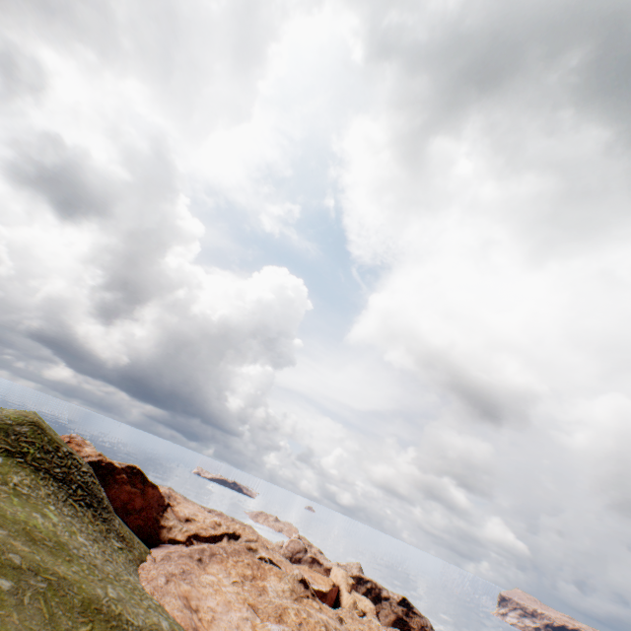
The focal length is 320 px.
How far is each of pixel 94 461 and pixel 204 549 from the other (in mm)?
21777

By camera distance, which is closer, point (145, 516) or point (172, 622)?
point (172, 622)

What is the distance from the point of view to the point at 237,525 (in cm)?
7556

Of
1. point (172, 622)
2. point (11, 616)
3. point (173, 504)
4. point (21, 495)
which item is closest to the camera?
point (11, 616)

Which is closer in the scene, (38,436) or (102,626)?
(102,626)

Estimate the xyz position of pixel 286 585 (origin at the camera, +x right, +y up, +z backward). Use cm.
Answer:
(-482, -4468, -5228)

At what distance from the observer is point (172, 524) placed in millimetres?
61062

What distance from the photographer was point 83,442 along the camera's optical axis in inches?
2266

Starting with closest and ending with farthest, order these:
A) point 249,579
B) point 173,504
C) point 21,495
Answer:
point 21,495 → point 249,579 → point 173,504

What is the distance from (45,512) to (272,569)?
42.2 m

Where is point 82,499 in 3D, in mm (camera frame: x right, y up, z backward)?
(-26676, -21036, -36094)

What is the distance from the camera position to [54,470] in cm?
3575

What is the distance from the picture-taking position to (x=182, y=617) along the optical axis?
28531mm

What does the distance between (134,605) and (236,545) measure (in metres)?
43.2

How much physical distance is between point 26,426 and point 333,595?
230 feet

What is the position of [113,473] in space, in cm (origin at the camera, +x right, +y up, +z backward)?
(-3221, -2528, -5041)

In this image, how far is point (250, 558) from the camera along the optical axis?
55531 mm

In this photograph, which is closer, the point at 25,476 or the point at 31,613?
the point at 31,613

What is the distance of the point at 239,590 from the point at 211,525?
33194 mm

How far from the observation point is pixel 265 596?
4600cm

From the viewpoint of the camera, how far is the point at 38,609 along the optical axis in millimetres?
16766

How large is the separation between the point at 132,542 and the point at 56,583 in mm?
24704

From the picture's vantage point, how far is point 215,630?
101 ft
